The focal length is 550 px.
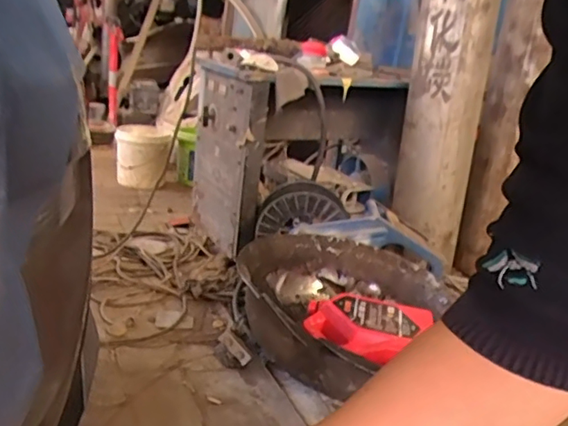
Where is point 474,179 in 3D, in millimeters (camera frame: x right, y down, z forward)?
(610, -108, 1771)

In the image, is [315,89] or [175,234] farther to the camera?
[175,234]

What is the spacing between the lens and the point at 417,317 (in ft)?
4.059

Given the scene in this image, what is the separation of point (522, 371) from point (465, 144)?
1.387m

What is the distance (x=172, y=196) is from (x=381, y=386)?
205.3 cm

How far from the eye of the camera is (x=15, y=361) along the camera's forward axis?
280 mm

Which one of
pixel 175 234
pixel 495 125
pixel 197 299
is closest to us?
pixel 197 299

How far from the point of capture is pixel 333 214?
1421 mm

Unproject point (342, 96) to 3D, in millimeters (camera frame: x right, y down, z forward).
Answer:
(170, -336, 1584)

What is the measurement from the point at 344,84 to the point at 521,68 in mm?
565

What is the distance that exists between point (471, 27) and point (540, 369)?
1.333m

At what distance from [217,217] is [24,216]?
1.326 meters

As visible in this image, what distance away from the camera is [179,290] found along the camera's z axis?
149.8 centimetres

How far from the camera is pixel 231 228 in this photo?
62.21 inches

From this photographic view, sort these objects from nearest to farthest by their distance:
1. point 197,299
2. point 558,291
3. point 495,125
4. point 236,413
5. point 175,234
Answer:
point 558,291 → point 236,413 → point 197,299 → point 495,125 → point 175,234

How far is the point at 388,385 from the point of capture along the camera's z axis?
0.998ft

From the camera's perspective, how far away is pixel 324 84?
1.573 meters

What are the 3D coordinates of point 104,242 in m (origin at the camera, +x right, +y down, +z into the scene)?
(-0.583, 0.096, 1.751)

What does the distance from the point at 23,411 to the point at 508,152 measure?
66.77 inches

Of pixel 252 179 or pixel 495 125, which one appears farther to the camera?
pixel 495 125

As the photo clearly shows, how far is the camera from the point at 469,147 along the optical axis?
63.24 inches

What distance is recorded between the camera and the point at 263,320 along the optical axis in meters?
1.069

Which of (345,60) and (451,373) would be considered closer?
(451,373)
